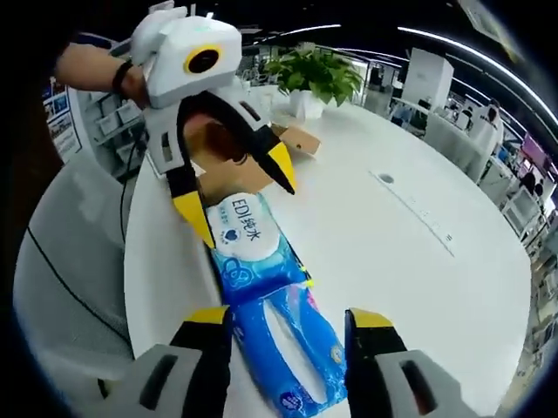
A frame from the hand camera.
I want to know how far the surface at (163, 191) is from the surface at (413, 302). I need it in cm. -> Between the surface at (163, 191) and the surface at (413, 302), the distance is 53.1 centimetres.
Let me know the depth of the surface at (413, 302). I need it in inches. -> From where the picture was taken, the surface at (413, 302) is about 8.2 inches away.
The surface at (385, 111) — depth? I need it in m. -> The surface at (385, 111) appears at a camera distance of 3.619 metres.
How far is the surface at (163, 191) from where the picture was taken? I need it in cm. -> The estimated depth of the surface at (163, 191) from the camera is 34.9 centimetres.
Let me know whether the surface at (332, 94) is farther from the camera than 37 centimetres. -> Yes
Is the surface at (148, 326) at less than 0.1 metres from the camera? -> No
